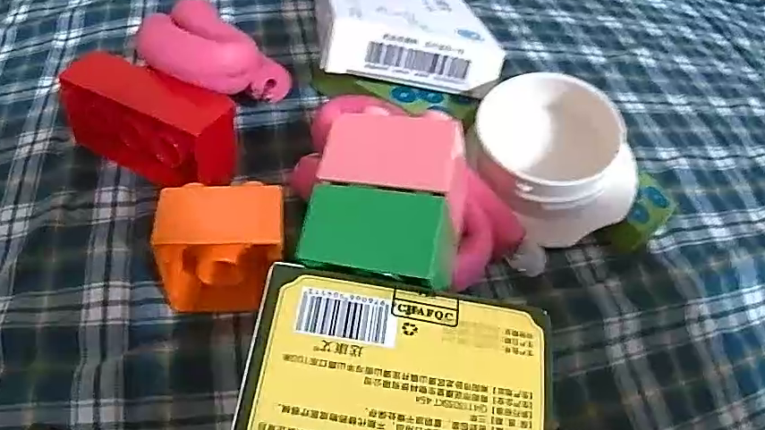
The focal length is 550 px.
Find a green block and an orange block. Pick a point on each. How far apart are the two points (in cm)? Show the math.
Green block: at (378, 233), depth ~ 12.1 cm
Orange block: at (218, 243), depth ~ 12.9 cm
Difference in the image plane ~ 3.7 cm
Depth difference = 12.9 - 12.1 = 0.8 cm
Total distance = sqrt(difference in the image plane**2 + depth difference**2) = sqrt(3.7**2 + 0.8**2) = 3.8 cm
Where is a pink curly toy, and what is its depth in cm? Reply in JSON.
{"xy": [204, 49], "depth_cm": 16.0}
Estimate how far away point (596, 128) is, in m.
0.156
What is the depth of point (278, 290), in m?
0.117
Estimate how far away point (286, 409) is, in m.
0.103
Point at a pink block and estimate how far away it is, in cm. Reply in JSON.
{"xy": [391, 148], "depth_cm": 12.6}
